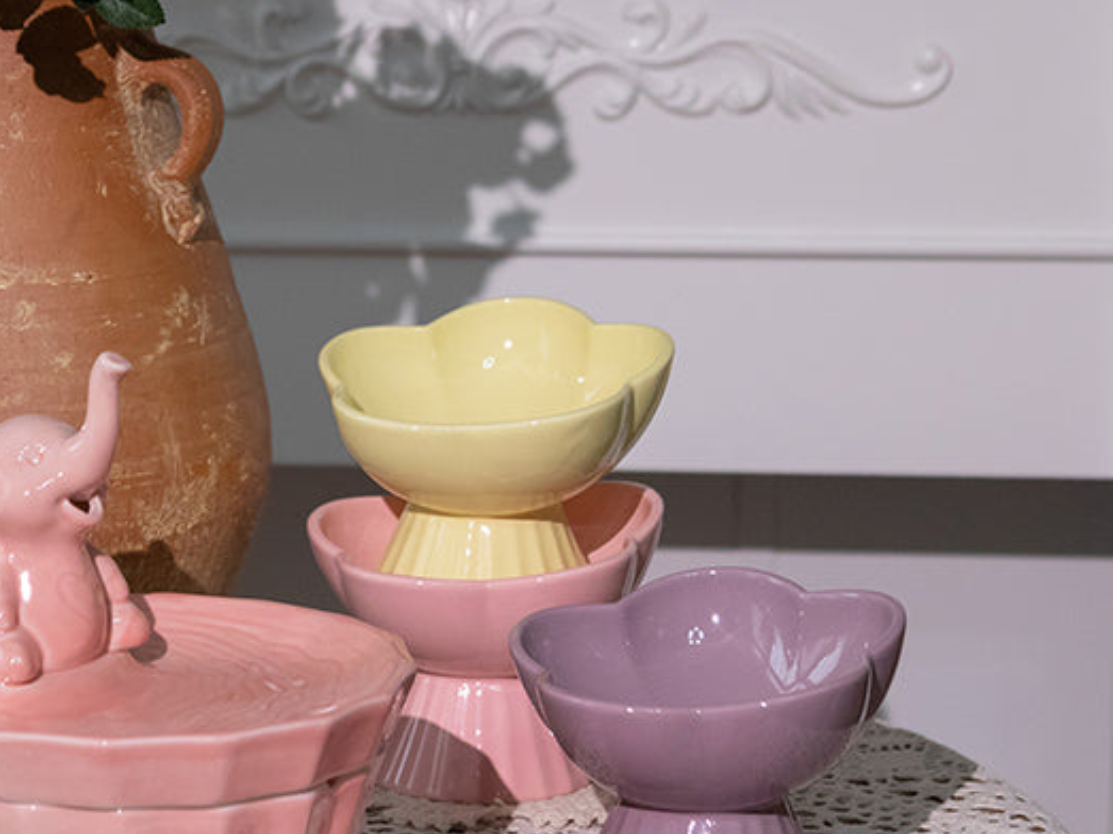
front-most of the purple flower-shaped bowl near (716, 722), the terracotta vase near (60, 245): purple flower-shaped bowl
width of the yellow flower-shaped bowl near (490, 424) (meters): 0.13
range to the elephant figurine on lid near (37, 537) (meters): 1.13
